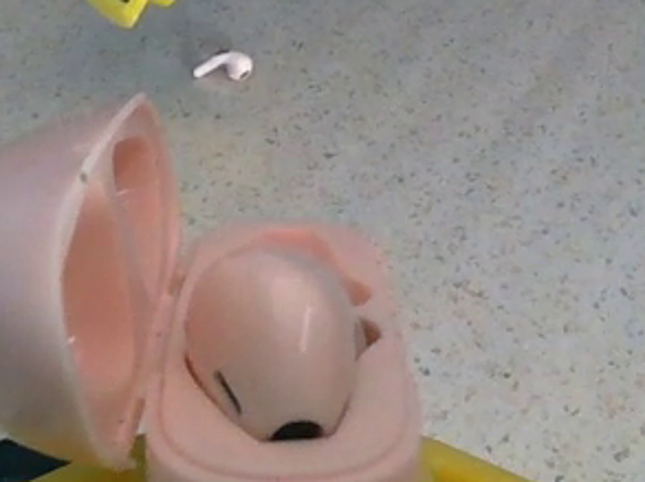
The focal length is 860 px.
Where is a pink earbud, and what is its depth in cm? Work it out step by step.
Pixel: (276, 340)
Opposite edges: (275, 249), (275, 439)
Span in the image = 439 - 249 = 190 px
Real span: about 1.4 cm
Distance = focal length * real span / span in the image = 860 * 1.4 / 190 = 6.3 cm
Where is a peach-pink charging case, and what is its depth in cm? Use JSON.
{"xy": [56, 274], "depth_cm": 5.3}
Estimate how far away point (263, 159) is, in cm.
40.5
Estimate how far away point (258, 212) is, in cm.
37.7
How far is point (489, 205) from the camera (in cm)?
35.8
